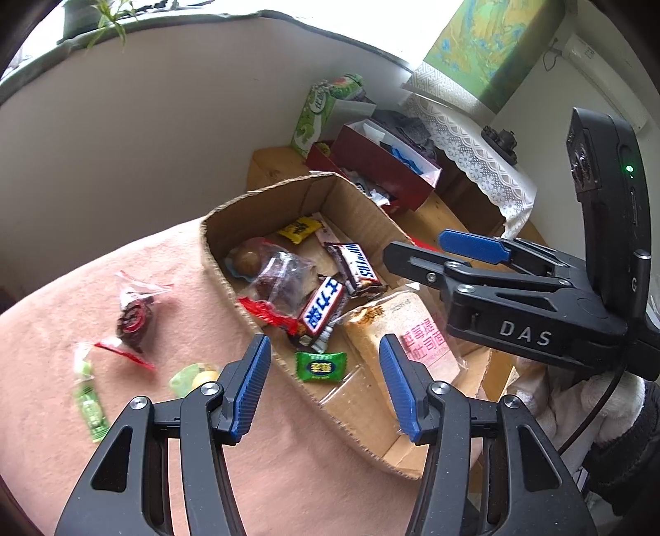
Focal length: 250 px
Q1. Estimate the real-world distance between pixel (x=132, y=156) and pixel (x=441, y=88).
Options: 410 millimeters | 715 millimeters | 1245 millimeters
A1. 1245 millimeters

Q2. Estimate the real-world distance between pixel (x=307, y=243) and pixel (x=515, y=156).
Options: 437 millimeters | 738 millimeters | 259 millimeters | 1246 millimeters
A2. 1246 millimeters

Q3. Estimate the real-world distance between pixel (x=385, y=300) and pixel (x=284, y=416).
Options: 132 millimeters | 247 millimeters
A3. 132 millimeters

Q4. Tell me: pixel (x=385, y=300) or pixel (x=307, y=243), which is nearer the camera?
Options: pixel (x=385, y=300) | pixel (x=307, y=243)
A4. pixel (x=385, y=300)

